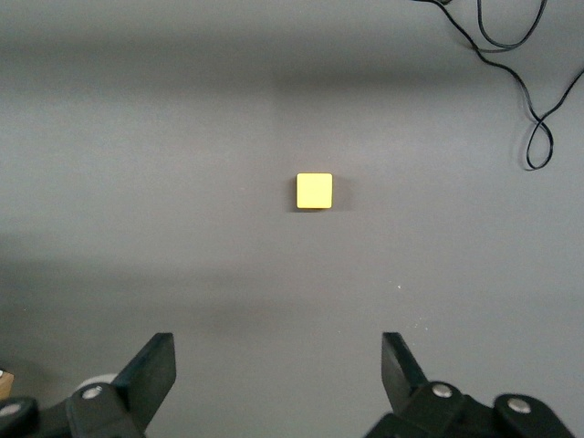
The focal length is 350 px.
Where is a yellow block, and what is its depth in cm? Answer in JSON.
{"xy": [313, 186], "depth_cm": 51.3}
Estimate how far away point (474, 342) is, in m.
0.58
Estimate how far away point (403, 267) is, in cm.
57.2
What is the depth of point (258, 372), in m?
0.61
